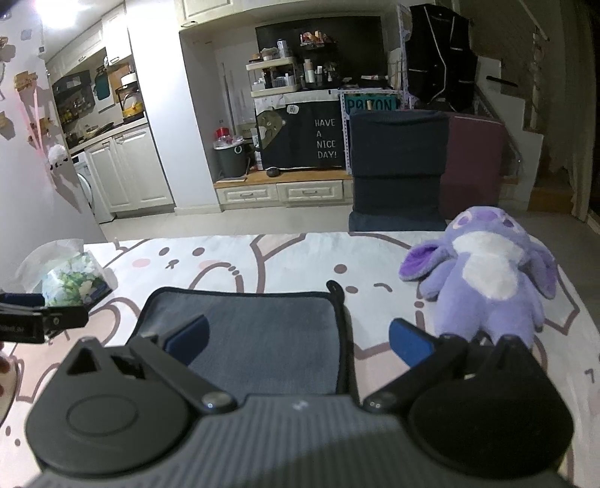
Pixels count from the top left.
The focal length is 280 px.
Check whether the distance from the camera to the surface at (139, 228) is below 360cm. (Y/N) Y.
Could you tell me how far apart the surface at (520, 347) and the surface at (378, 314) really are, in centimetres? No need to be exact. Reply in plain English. The surface at (520, 347) and the surface at (378, 314) are 28cm apart.
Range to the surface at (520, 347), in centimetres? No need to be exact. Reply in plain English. Relative to the camera, the surface at (520, 347) sits at a depth of 7cm.
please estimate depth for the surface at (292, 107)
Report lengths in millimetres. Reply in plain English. The camera sees the surface at (292, 107) at a depth of 1718mm.
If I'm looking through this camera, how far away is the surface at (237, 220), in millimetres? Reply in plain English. From the viewpoint of this photo, the surface at (237, 220) is 2063mm away.
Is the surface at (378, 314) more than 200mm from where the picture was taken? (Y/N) Y.
